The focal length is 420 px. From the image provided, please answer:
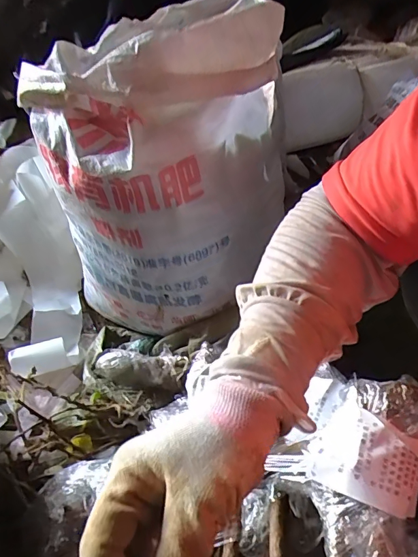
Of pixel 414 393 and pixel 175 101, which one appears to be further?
pixel 175 101

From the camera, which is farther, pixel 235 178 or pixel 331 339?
pixel 235 178

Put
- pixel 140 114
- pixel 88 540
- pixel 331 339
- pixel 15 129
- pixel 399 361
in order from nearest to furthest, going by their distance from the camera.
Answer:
pixel 88 540
pixel 331 339
pixel 140 114
pixel 399 361
pixel 15 129

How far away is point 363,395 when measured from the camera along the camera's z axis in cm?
36.6

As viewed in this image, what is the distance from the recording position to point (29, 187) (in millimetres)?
713

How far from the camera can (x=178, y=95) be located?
392 millimetres

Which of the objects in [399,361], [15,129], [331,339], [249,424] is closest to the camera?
[249,424]

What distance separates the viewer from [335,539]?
0.32 meters

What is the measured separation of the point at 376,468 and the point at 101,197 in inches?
13.99

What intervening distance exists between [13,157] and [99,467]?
1.896ft

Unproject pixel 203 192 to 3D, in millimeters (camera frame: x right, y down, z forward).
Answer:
(-5, -90, 439)

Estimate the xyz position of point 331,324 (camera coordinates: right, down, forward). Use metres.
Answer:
(0.086, 0.032, 0.292)

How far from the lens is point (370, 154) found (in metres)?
0.30

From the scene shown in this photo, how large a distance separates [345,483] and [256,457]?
0.505ft

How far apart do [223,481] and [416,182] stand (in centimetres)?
21.4

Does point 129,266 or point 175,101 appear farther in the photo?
point 129,266

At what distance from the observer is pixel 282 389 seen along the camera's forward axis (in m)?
0.25

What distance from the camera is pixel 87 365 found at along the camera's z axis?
611 mm

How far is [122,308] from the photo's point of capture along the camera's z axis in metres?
0.58

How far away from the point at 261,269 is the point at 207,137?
0.562 ft

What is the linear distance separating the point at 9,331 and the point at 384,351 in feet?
1.93

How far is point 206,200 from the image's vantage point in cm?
44.7

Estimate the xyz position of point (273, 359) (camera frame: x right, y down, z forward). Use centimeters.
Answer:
(4.0, 5.0, 25.7)
